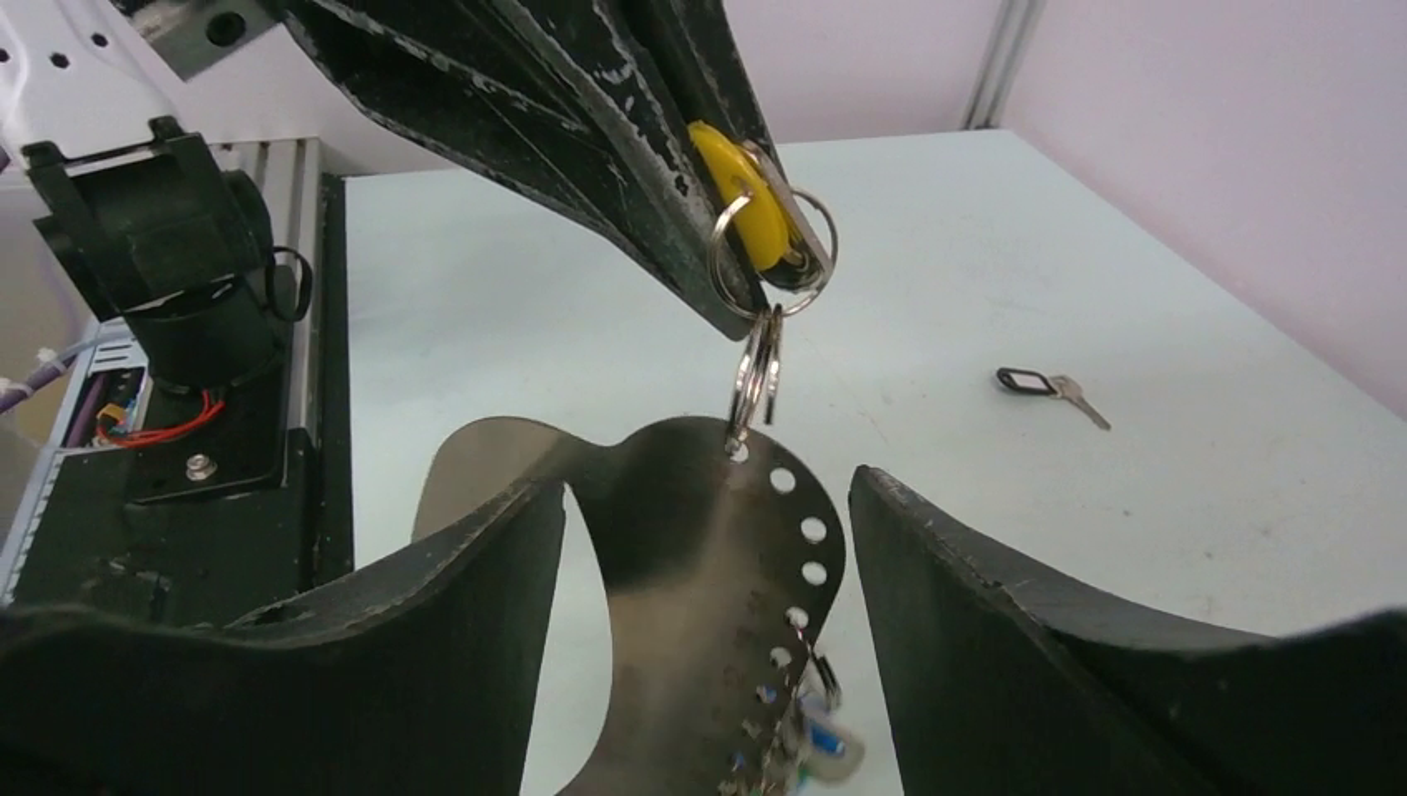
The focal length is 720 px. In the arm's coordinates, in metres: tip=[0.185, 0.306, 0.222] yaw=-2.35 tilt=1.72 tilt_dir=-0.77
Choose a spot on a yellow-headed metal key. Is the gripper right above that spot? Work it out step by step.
Yellow-headed metal key: pixel (744, 179)
Going straight down, the gripper lands at: (706, 482)
Error right in the image ≈ -0.001 m
Error up in the image ≈ -0.012 m (measured parallel to the ground, though from here the point appears above the landing spot)
Image right, in the arm's axes = (cos(yaw), sin(yaw)) = (cos(-2.35), sin(-2.35)) = (-0.703, -0.711)
Image up, in the arm's axes = (-sin(yaw), cos(yaw)) = (0.711, -0.703)
Move = error right · image right + error up · image up = -0.001 · (-0.703, -0.711) + (-0.012) · (0.711, -0.703) = (-0.008, 0.009) m
Target = tip + move = (0.185, 0.306) + (-0.008, 0.009) = (0.177, 0.315) m
Distance to move = √((-0.008)² + 0.009²) = 0.012 m
Lined up (within 0.02 m)? 0.012 < 0.02, so yes
